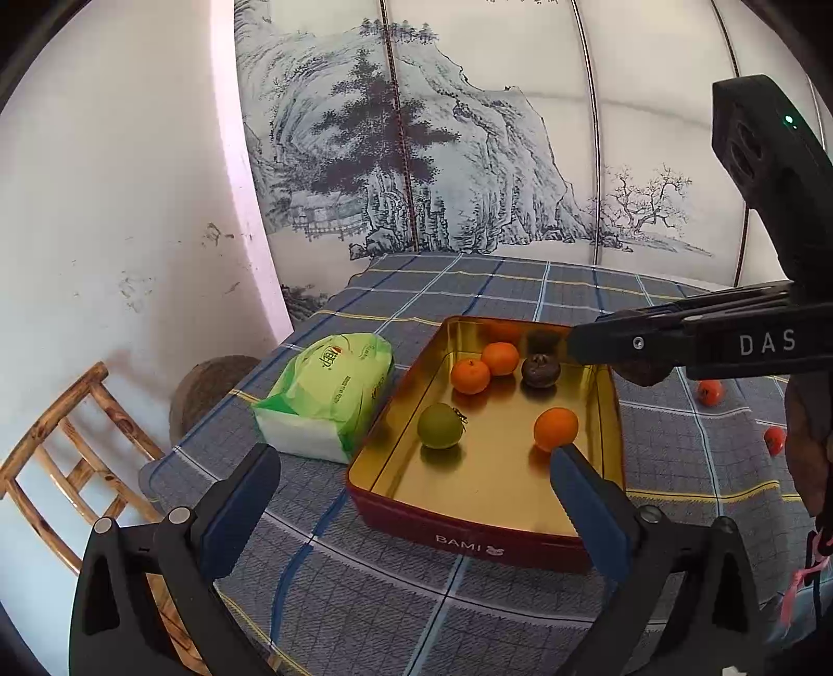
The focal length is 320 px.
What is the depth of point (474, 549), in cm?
16.9
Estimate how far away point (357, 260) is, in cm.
91.0
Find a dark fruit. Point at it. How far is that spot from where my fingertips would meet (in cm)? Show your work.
Where the fingertips would meet: at (414, 436), depth ≈ 13.1 cm
Dark fruit: at (542, 369), depth ≈ 30.2 cm
Ahead = object depth − fingertip depth = 30.2 − 13.1 = 17.1 cm
Right of the fingertips ≈ 12.7 cm
Down from the fingertips ≈ -1.9 cm
Straight-line distance = √(ahead² + right² + down²) = √(17.1² + 12.7² + (-1.9)²) = 21.4 cm
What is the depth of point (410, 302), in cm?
53.1
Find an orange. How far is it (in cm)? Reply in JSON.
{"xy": [556, 426], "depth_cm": 22.8}
